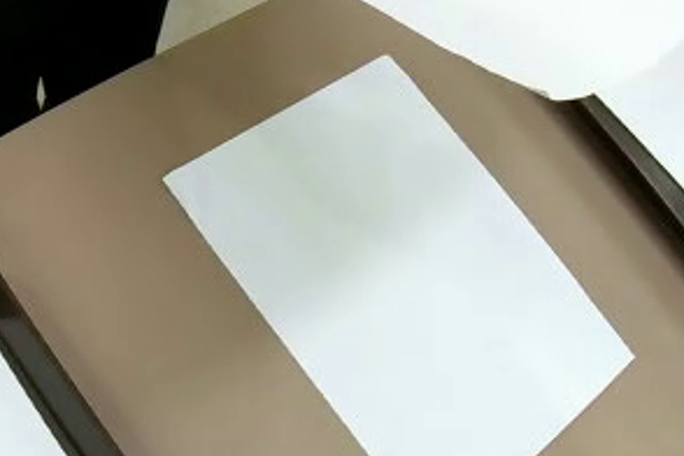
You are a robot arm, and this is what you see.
What's the end-to-end length of the paper at column 408, row 285?
1: 14.0 cm
2: 20.3 cm
3: 29.5 cm
3
